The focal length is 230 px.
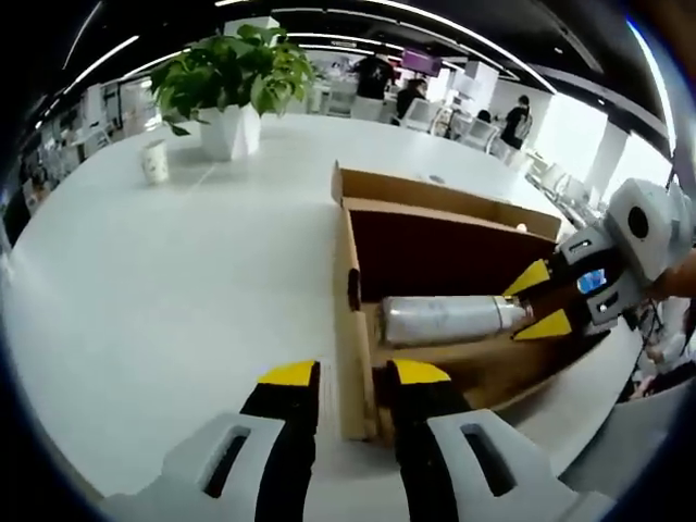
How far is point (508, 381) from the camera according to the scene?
17.6 cm

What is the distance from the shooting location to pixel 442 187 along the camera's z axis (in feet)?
1.054

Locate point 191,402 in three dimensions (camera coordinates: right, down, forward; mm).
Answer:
(-130, 114, 121)

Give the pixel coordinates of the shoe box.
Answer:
[350, 327]

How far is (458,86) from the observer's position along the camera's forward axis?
8.925 ft

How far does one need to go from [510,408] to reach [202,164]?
25.61 inches

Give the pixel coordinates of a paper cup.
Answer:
[154,161]

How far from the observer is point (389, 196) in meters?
0.319

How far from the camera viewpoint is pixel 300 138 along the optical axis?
1.849ft

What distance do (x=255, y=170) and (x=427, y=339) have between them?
0.421 metres

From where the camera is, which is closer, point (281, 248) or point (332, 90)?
point (281, 248)

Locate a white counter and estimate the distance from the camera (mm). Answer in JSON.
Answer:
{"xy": [163, 283], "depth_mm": 189}

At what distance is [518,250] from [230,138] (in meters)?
0.533

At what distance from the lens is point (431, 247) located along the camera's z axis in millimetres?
202

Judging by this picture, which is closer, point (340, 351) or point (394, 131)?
point (340, 351)

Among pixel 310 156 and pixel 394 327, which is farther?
pixel 310 156

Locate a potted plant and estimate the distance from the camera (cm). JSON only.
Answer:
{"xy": [228, 83], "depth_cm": 27.0}

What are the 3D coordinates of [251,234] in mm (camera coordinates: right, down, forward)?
(-130, -32, 266)

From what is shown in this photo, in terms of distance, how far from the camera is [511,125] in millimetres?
2378

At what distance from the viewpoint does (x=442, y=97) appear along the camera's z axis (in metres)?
3.095

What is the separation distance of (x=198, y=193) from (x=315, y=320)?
1.014 feet
